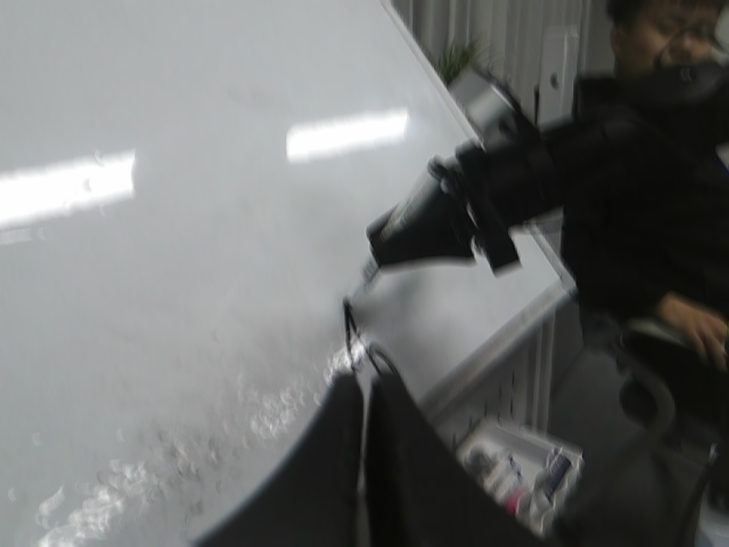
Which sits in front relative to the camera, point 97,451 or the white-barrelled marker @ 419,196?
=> point 97,451
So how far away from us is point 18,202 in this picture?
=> 333 millimetres
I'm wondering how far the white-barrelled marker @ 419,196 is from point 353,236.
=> 113 millimetres
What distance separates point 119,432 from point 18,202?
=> 147 millimetres
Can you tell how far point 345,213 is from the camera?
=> 515 millimetres
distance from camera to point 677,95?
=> 371 millimetres
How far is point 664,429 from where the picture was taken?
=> 1123 millimetres
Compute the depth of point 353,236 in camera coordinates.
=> 508 millimetres
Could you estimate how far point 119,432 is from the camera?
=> 311 millimetres
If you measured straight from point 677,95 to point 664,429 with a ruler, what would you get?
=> 962 millimetres
